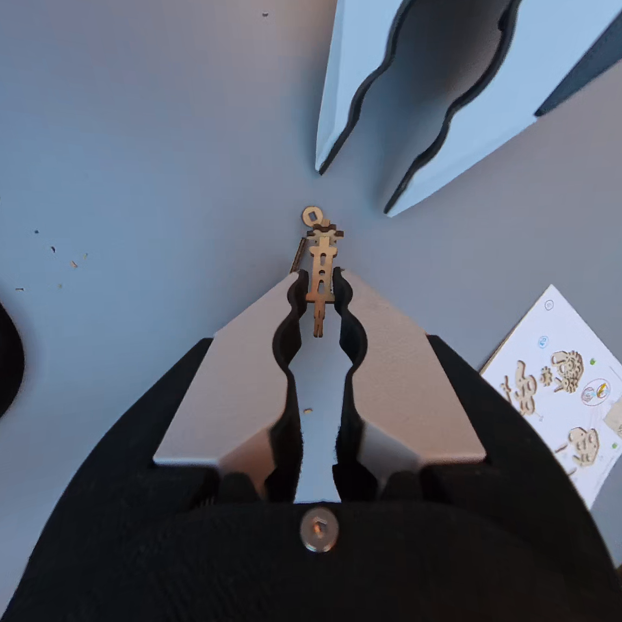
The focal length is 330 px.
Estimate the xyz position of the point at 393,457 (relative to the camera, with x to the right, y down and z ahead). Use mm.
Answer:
(17, 30, 67)

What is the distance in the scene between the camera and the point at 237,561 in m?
0.049

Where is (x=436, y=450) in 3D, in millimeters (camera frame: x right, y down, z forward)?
(25, 28, 65)

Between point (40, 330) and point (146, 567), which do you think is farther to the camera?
point (40, 330)

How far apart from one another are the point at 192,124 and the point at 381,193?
3.64 inches

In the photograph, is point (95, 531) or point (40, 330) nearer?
point (95, 531)

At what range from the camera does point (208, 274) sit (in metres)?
0.157

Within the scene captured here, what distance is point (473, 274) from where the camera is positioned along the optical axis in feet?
0.596

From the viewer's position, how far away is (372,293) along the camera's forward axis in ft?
0.373

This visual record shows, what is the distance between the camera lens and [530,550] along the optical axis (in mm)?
50

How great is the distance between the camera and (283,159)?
0.152 metres

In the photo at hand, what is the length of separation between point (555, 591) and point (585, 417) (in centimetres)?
23.3

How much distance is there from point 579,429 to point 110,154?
31.4 cm

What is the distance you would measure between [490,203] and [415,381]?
14.3 centimetres

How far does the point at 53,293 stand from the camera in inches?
5.83

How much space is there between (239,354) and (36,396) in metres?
0.126

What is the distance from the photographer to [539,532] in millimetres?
53

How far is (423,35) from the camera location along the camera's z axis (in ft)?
0.493

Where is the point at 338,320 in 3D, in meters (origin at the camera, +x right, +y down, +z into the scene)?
(0.015, 0.005, 0.174)

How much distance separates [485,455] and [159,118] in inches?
6.58
